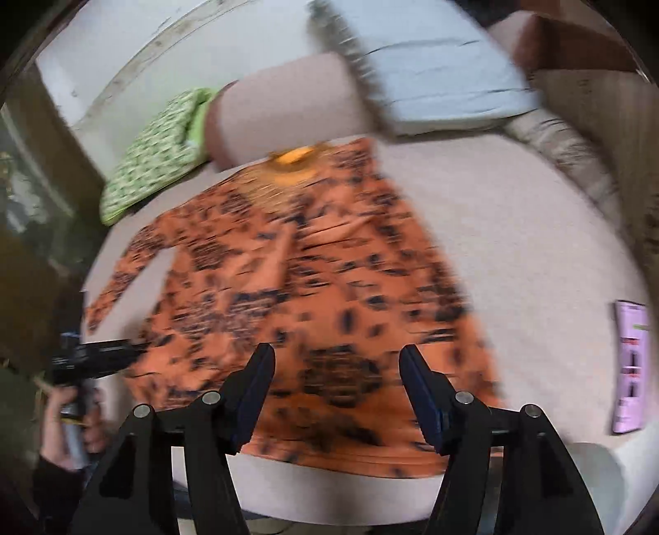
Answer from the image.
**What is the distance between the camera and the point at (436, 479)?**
Roughly 146 mm from the viewpoint.

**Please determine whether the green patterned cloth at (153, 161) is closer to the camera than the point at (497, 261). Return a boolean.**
false

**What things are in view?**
A patterned garment, cushions, a sofa, a purple object, a hand holding a device, and black gripper jaws.

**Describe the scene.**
An orange top with a dark floral pattern is spread out on a light-coloured sofa, with cushions along the back. A slim purple object lies on the right side of the seat, and a hand holding a dark device is at the left. Two black gripper jaws reach in from the bottom.

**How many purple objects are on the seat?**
One.

